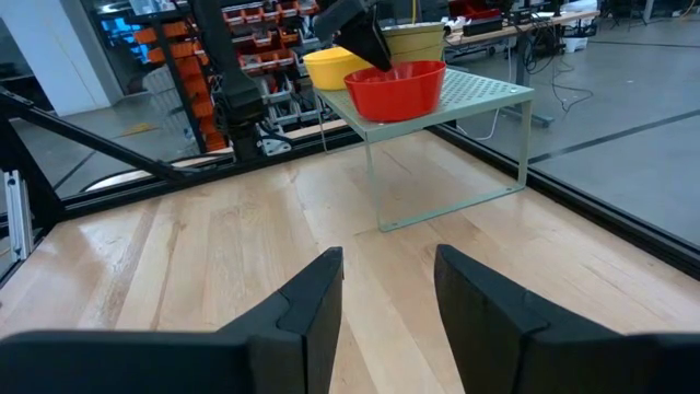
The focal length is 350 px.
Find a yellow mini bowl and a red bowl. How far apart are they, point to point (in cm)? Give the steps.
Yellow mini bowl: pixel (331, 64), depth ≈ 55.5 cm
Red bowl: pixel (395, 96), depth ≈ 37.6 cm
Difference in the image plane ≈ 12.9 cm
Depth difference = 55.5 - 37.6 = 17.9 cm
Distance = √(difference in the image plane² + depth difference²) = √(12.9² + 17.9²) = 22.1 cm
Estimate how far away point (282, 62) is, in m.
2.12
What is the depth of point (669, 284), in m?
0.31
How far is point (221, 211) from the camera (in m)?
0.57
